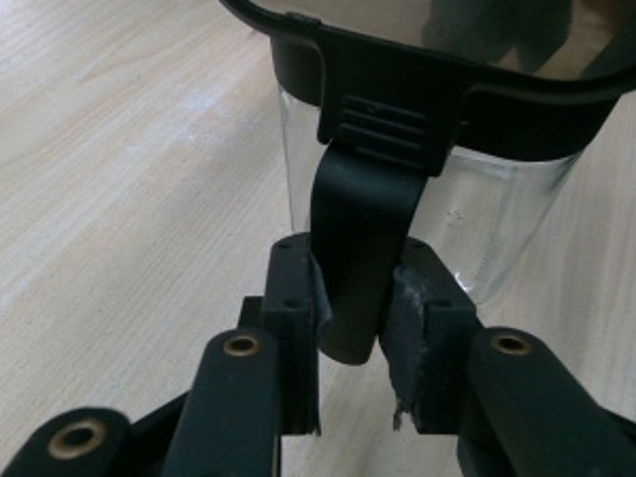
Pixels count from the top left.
Give the range difference of the jar near (x=454, y=211) relative to the glossy lid near (x=454, y=24).
3.9cm
For my depth test, please say which of the surface at (x=111, y=339) and the surface at (x=377, y=194) is the farther object.
The surface at (x=111, y=339)
is the surface at (x=86, y=175) behind the surface at (x=375, y=265) depth-wise
Answer yes or no.
Yes
Tell which is farther away: the surface at (x=443, y=20) or the surface at (x=222, y=307).
The surface at (x=222, y=307)
Tell me how far into the scene the surface at (x=634, y=414) sits, measured from the camera.
12.9cm
